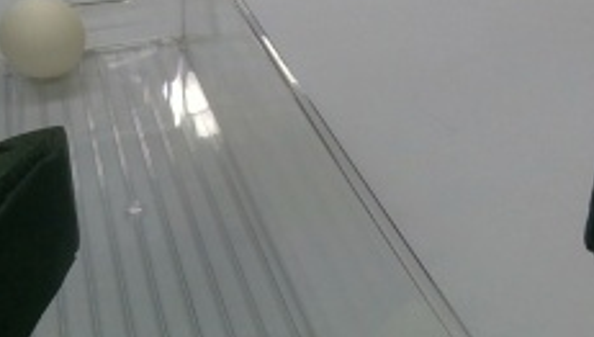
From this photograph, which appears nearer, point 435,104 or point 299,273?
point 299,273

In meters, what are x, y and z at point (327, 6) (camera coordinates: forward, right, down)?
(0.353, 0.020, -0.105)

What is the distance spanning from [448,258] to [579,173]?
9.0 cm

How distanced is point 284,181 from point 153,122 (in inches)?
2.74

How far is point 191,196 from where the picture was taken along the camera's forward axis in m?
0.228

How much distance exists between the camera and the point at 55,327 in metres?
0.184

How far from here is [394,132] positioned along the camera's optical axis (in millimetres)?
271

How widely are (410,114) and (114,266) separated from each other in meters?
0.159

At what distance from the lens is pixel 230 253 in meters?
0.211

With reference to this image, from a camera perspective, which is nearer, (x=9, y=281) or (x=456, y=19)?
(x=9, y=281)

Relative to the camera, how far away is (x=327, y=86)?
0.293 meters

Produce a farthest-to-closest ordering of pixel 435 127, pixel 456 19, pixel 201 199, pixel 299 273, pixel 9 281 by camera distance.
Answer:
pixel 456 19
pixel 435 127
pixel 201 199
pixel 299 273
pixel 9 281

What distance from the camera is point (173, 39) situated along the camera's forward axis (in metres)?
0.307

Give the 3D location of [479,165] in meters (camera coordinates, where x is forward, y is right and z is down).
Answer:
(0.260, 0.083, -0.002)

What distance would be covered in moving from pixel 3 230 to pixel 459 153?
0.227 metres

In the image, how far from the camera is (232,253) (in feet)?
0.693

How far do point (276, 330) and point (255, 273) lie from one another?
0.023 metres

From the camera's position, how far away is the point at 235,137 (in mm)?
257

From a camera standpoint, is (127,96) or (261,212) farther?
(127,96)

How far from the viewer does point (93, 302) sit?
19.1 centimetres

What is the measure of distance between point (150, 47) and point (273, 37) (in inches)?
2.81

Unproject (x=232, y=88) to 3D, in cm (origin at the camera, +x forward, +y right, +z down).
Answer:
(28.2, -3.3, -4.1)

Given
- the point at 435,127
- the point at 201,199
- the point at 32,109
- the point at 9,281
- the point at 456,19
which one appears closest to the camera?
the point at 9,281
